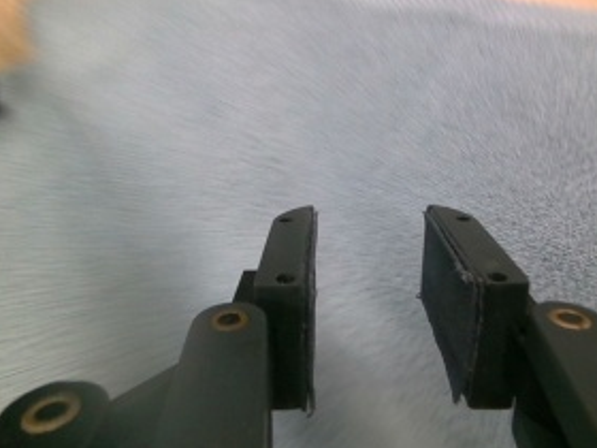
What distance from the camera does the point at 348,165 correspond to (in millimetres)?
179

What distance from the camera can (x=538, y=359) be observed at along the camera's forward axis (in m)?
0.064

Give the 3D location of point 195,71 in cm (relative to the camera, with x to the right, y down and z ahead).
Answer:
(-5.1, -7.6, 23.4)

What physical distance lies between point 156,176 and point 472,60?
0.143 meters

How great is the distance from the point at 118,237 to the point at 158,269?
1.06 inches

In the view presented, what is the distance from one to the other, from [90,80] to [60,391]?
0.760ft

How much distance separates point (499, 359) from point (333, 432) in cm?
7.2

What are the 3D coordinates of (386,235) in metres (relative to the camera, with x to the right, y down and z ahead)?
(0.031, 0.004, 0.159)

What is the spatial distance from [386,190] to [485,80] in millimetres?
65

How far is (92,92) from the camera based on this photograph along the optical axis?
0.813 ft

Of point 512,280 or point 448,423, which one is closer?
point 512,280

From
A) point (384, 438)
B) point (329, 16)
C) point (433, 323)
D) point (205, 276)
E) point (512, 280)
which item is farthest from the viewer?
point (329, 16)

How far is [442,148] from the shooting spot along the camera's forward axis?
172mm

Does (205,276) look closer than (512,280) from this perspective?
No

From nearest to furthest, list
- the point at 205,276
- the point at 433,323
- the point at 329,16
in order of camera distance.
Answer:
the point at 433,323 → the point at 205,276 → the point at 329,16

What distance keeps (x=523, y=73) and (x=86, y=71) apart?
0.732ft

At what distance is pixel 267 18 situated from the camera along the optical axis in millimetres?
242

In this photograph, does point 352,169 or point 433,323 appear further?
point 352,169

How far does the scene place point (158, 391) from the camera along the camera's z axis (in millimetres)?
64

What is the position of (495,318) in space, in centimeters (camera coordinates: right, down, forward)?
(3.2, 1.5, 7.3)

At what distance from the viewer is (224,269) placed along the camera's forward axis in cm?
17.0

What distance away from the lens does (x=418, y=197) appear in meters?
0.164

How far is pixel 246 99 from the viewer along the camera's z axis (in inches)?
8.42
